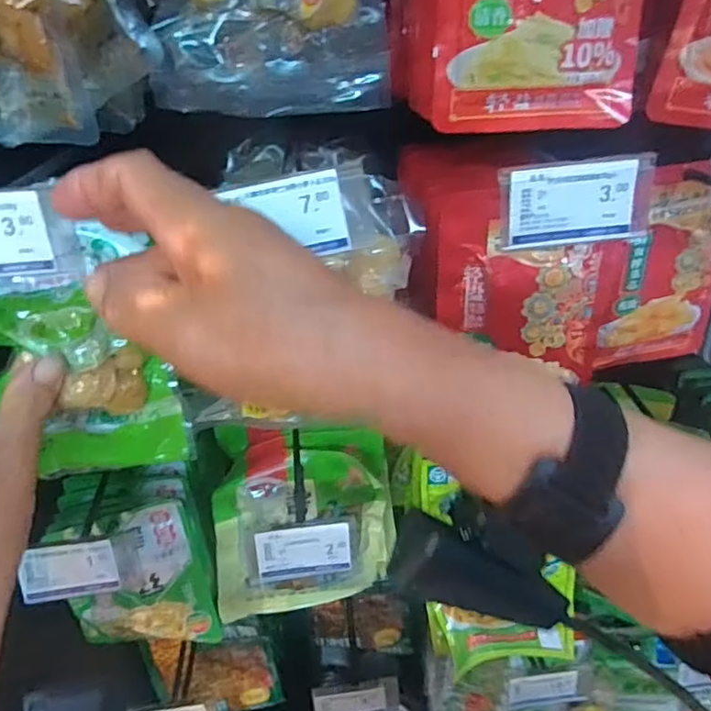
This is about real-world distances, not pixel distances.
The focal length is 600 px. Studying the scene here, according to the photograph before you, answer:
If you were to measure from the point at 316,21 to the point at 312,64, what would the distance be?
0.026 m

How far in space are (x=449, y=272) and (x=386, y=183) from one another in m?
0.102

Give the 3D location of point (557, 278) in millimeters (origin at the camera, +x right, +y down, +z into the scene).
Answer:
(132, -51, 389)

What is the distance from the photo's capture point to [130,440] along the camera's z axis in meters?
0.393

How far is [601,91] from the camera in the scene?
342 millimetres

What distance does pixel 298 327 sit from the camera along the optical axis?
196 mm

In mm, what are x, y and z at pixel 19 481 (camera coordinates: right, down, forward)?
(-171, 64, 311)

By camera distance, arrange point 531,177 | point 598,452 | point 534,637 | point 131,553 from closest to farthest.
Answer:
point 598,452, point 531,177, point 131,553, point 534,637

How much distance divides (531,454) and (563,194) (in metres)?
0.161

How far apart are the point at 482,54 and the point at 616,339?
9.53 inches

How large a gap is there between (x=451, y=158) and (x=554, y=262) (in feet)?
0.379

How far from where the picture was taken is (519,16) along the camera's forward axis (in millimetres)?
316

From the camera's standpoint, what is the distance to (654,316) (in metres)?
0.458

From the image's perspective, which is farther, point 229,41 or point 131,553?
point 131,553

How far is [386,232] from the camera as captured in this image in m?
0.408

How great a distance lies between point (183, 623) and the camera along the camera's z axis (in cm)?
53.2

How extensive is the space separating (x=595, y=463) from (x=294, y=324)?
111 mm

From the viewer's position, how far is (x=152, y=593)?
1.670 feet

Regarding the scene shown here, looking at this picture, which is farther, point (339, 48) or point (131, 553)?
point (131, 553)

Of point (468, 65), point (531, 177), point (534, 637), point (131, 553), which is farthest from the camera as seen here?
point (534, 637)

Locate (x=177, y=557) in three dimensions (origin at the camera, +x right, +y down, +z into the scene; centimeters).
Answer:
(-14.8, 16.8, 50.9)

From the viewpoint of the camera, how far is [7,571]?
0.297 meters

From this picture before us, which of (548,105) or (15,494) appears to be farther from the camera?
(548,105)
